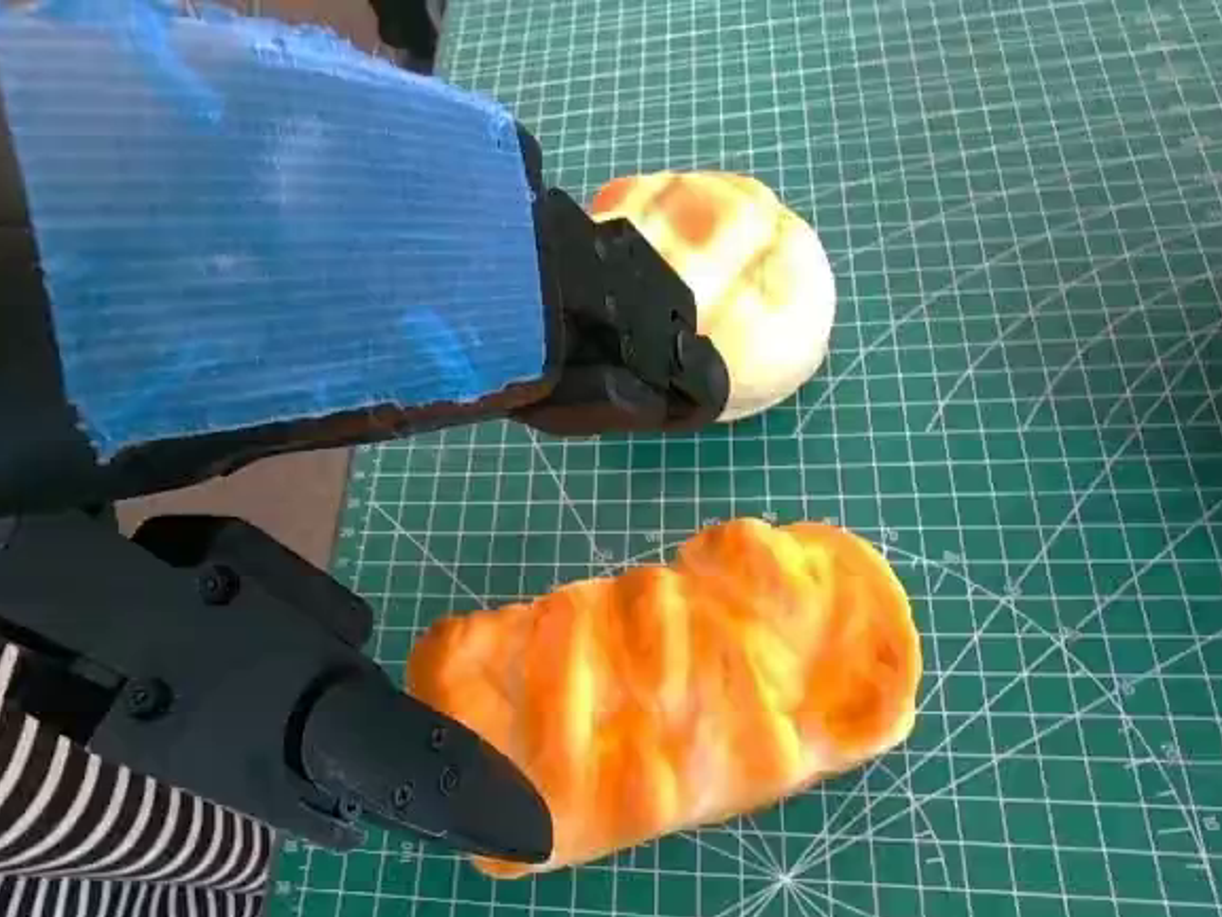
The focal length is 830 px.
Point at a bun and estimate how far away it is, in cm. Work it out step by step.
Location: (725, 286)
Edge pixels: (671, 172), (802, 382)
Size in the image = √((802 - 671)² + (382 - 172)²) = 248 px
Physical size ≈ 6.8 cm
Depth = focal length · physical size / size in the image = 830 · 6.8 / 248 = 22.8 cm
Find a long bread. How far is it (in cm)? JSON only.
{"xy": [689, 687], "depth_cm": 15.2}
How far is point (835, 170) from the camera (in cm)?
27.4
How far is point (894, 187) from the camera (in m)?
0.266
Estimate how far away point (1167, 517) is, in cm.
20.4
